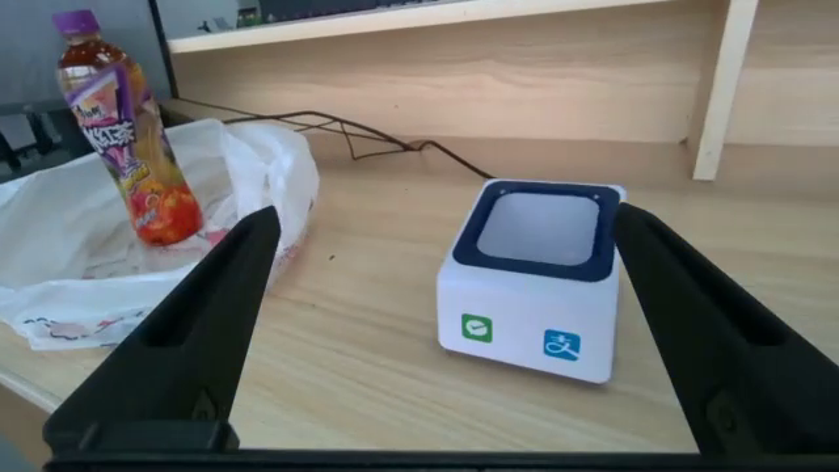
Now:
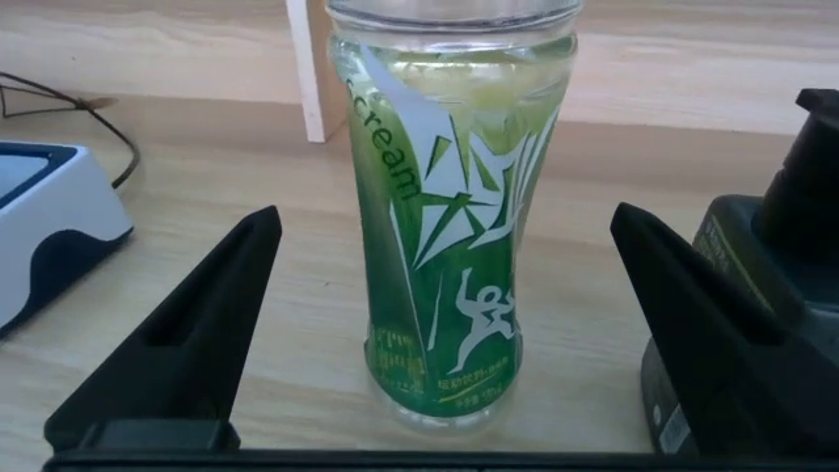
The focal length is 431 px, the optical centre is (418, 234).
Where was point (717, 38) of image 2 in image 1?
out of view
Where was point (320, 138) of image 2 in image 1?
[710, 175]
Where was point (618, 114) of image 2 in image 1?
out of view
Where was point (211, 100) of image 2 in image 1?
[530, 139]
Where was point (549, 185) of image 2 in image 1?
out of view
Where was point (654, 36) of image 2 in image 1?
out of view
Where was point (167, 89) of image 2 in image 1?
[481, 130]
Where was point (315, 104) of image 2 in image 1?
[712, 139]
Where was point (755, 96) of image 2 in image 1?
out of view
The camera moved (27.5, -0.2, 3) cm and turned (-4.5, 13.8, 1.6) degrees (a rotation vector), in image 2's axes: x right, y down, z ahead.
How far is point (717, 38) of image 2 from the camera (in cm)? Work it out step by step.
Same point in image 1: out of view, so can't triangulate
Depth by eye ≈ 38.3 cm
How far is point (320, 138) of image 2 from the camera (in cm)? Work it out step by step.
Same point in image 1: (710, 175)
Lens distortion: small
Corrected for the turn = (710, 175) rotated by (4.5, -13.8, -1.6) degrees = (578, 143)
Disparity in x = 578 - 320 = 258 px
Pixels from centre = 578 - 418 = 160 px
Depth = (focal length × move right - pixels from centre × move ahead) / disparity = (431 × 27.5 - 160 × 3) / 258 = (11852.5 - 480) / 258 = 11372.5 / 258 = 44.1 cm
